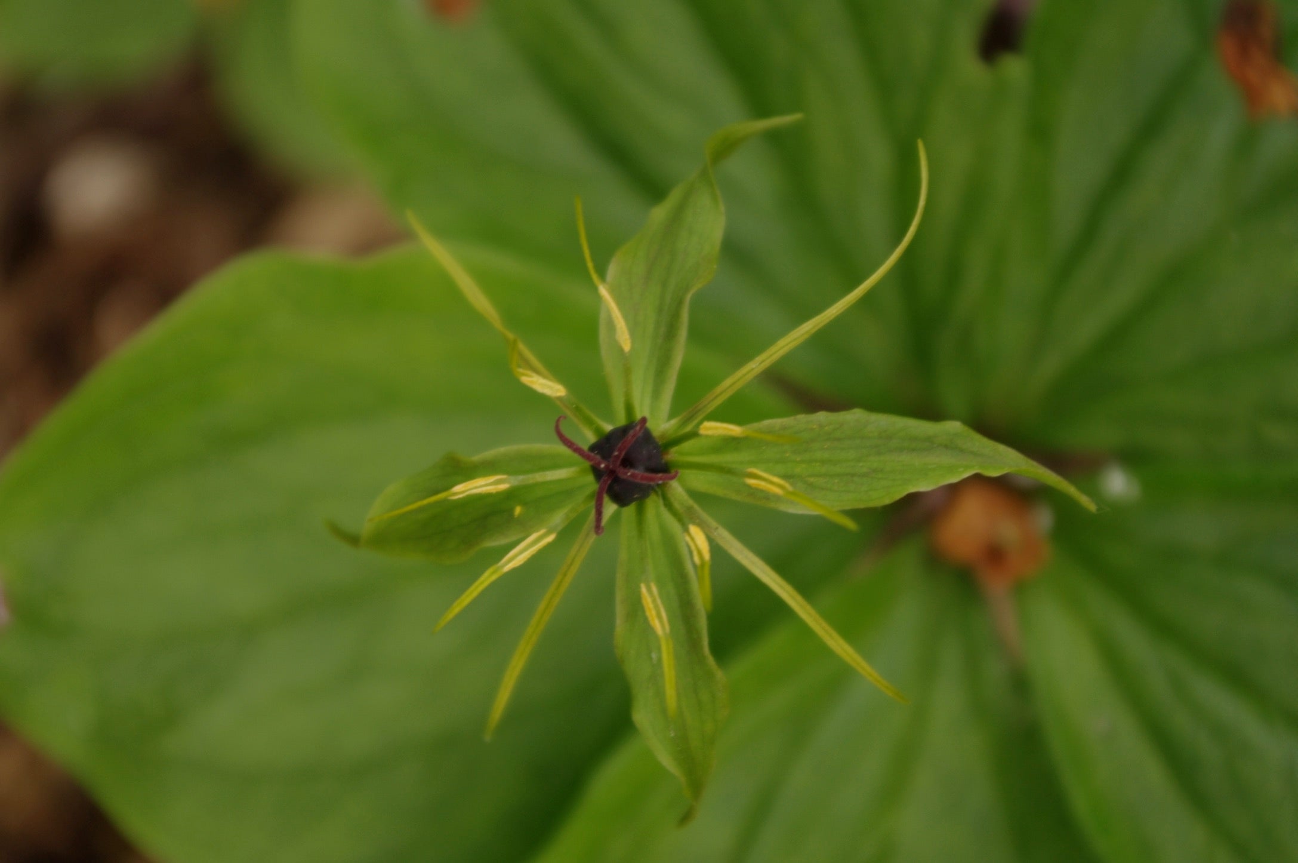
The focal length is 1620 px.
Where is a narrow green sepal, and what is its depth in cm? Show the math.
Position in the image: (851, 461)
Edges: (672, 461), (1081, 493)
Size in pixels = √((1081 - 672)² + (493 - 461)²) = 410 px
Real size ≈ 2.9 cm
Distance from the camera = focal length · real size / size in pixels = 1620 · 2.9 / 410 = 11.5 cm
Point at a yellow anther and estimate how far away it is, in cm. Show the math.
Position in the image: (601, 286)
Edges: (576, 199), (628, 352)
Size in pixels = √((628 - 576)² + (352 - 199)²) = 162 px
Real size ≈ 1.2 cm
Distance from the camera = focal length · real size / size in pixels = 1620 · 1.2 / 162 = 12.0 cm
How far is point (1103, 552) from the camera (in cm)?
16.0
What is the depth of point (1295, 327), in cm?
14.7
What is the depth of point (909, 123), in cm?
15.2
